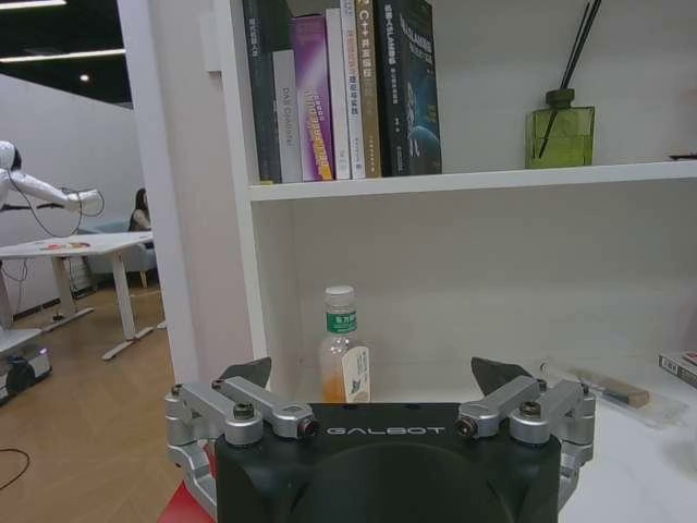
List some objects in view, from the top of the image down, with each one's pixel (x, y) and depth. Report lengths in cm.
- brown book: [365, 15], 47.4 cm
- black book: [267, 22], 50.7 cm
- white book: [334, 33], 49.5 cm
- purple book: [308, 34], 50.2 cm
- white book: [352, 82], 49.6 cm
- black book: [408, 102], 52.7 cm
- white book: [286, 110], 53.0 cm
- green glass diffuser bottle: [560, 135], 63.2 cm
- white table: [58, 250], 278.5 cm
- grey sofa: [138, 258], 447.2 cm
- clear plastic bottle: [344, 359], 53.0 cm
- white table: [637, 473], 46.4 cm

